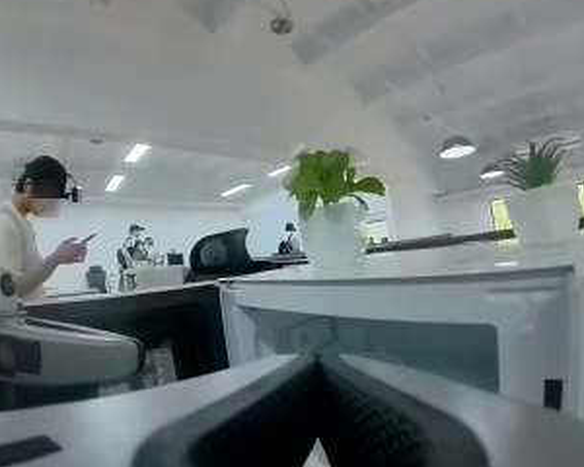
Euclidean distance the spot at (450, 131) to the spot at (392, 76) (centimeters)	175
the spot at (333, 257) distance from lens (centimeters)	30
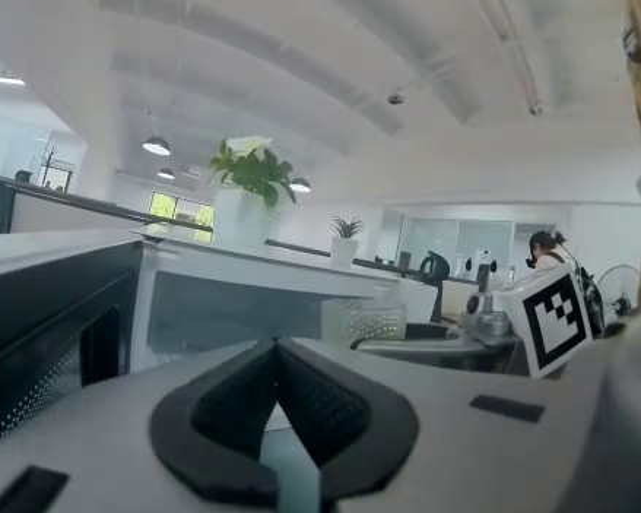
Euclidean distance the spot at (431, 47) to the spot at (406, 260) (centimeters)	297
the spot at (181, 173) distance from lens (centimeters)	483
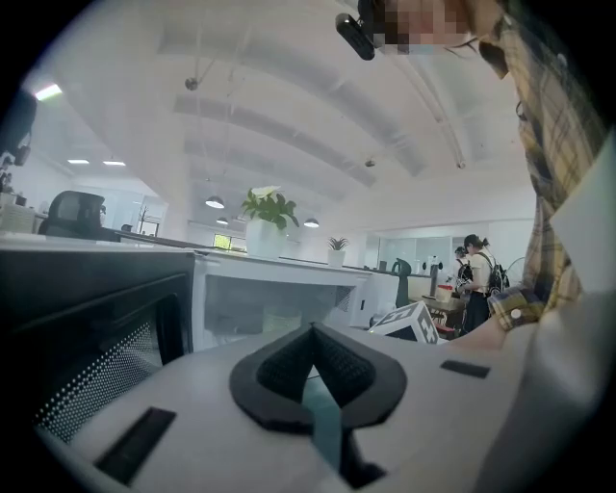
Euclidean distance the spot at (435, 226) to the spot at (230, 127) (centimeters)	496
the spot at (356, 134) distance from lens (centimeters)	237
